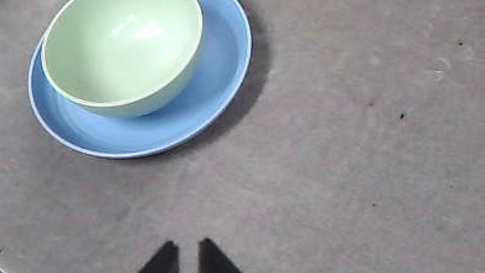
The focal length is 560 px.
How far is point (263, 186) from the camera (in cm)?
41.9
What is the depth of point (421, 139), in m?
0.411
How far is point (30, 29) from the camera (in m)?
0.561
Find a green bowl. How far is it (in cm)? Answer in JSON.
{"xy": [122, 45], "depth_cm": 50.5}
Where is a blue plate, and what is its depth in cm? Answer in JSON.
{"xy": [92, 133], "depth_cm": 47.2}
